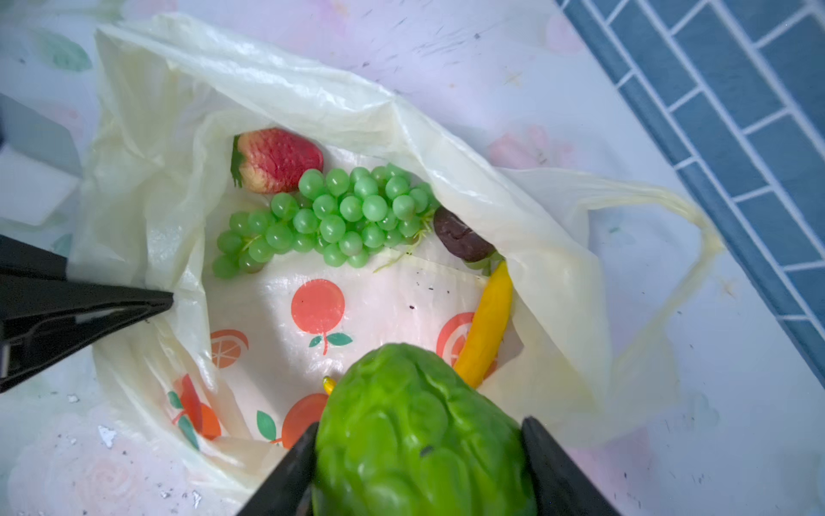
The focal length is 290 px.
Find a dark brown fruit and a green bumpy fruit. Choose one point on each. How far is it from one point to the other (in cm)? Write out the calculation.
Dark brown fruit: pixel (459, 234), depth ≈ 24.3 cm
Green bumpy fruit: pixel (419, 447), depth ≈ 7.1 cm
Difference across the image ≈ 7.6 cm
Depth difference = 24.3 - 7.1 = 17.2 cm
Total distance = √(difference across the image² + depth difference²) = √(7.6² + 17.2²) = 18.8 cm
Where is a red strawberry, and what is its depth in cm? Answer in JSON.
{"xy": [276, 157], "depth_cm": 22.3}
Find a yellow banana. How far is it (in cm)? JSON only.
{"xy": [488, 321], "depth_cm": 24.5}
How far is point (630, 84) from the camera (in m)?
0.375
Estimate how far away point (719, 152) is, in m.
0.336
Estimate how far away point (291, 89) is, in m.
0.142
